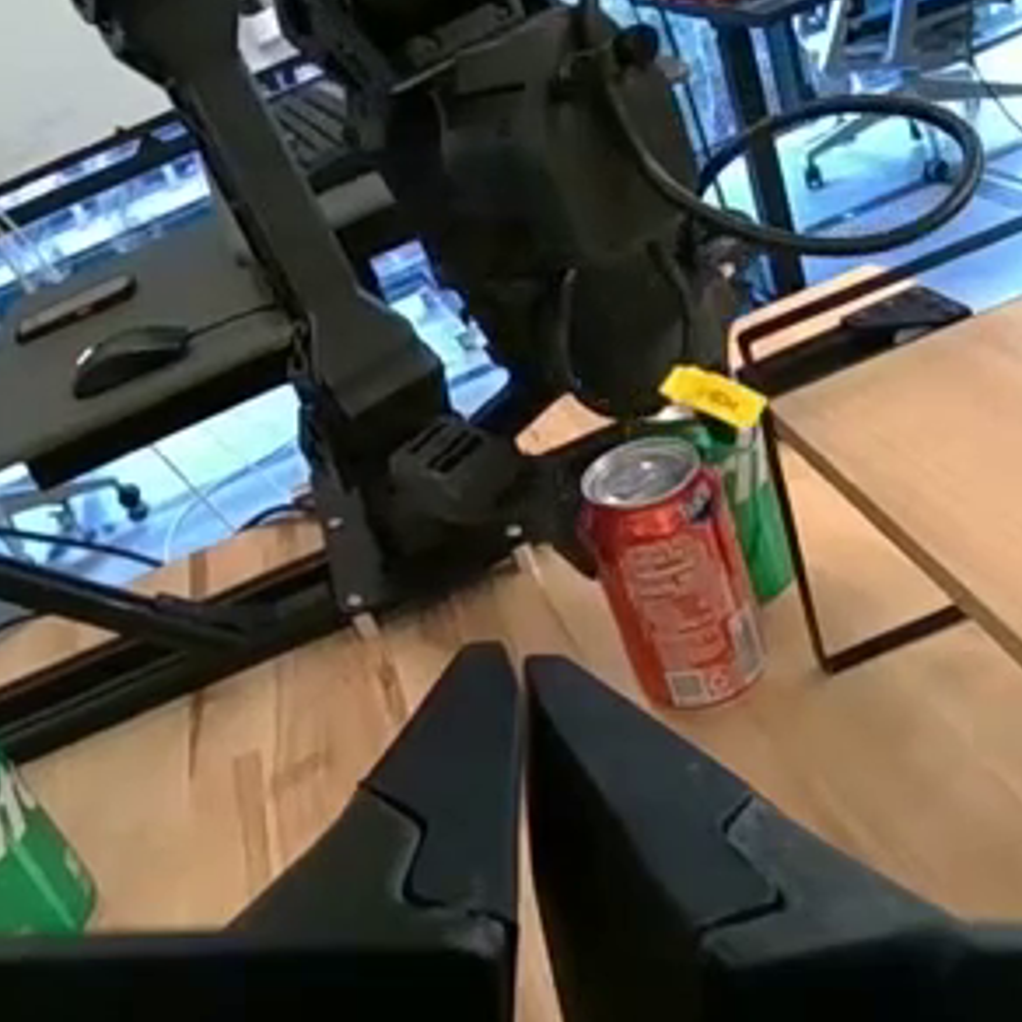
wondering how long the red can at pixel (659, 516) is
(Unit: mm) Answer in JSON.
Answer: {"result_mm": 129}
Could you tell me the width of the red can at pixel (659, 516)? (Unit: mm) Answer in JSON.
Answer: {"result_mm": 59}
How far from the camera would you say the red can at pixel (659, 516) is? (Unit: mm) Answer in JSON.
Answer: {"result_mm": 488}
